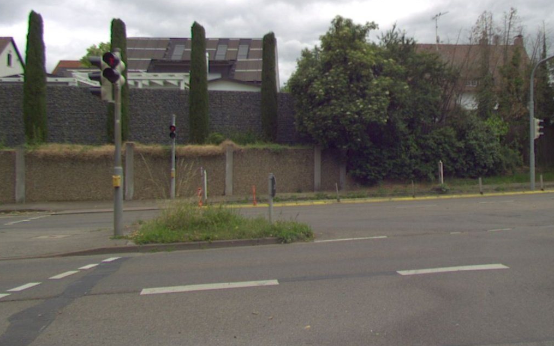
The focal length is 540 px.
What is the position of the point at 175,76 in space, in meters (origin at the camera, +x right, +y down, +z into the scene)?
(-7.41, -7.02, 41.24)

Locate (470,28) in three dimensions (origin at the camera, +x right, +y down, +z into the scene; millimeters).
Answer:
(11306, -8230, 30317)

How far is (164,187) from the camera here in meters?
23.9

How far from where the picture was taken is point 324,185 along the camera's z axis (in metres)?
25.4

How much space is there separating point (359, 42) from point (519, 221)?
15092 mm

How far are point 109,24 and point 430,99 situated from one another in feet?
49.2

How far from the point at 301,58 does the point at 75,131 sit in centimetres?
1097

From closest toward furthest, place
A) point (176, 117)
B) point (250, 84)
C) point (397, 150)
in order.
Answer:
point (397, 150), point (176, 117), point (250, 84)

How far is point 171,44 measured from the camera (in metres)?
54.4

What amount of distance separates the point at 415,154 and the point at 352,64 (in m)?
5.66

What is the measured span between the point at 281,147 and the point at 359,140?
368cm

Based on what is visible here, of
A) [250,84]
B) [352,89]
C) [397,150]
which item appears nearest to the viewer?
[352,89]

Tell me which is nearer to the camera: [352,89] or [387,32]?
[352,89]

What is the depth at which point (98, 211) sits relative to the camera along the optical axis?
820 inches

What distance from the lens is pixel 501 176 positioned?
93.2 ft

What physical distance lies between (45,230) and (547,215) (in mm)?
12179

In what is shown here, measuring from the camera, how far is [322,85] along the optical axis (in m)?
23.9

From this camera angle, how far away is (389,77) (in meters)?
25.0

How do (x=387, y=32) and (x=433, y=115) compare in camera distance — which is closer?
(x=387, y=32)

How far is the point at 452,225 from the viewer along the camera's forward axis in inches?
449

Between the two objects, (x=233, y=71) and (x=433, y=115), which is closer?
(x=433, y=115)

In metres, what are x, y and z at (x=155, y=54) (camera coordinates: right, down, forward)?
(-11.36, -10.99, 53.04)

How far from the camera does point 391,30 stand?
26.0 m
